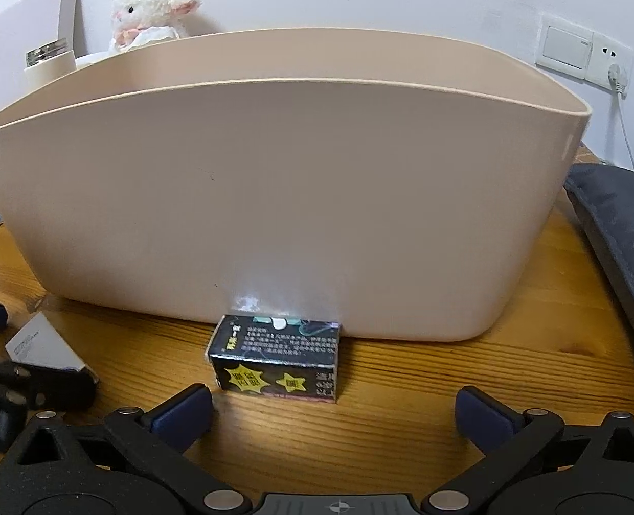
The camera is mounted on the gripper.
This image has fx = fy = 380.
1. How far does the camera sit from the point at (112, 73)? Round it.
0.25 m
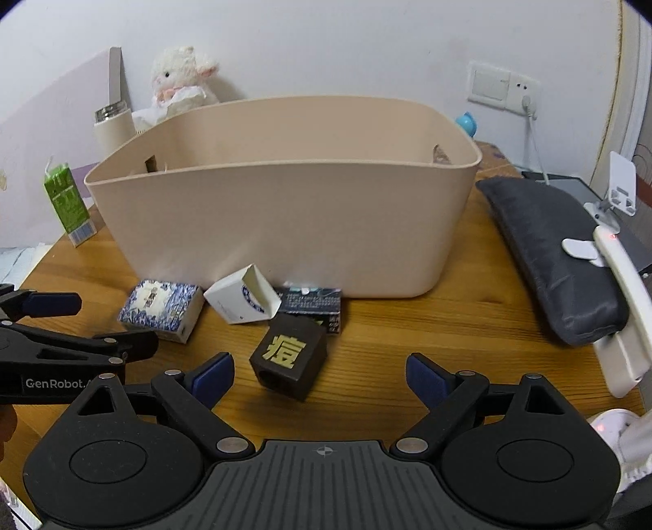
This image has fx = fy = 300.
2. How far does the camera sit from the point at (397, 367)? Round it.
0.19 m
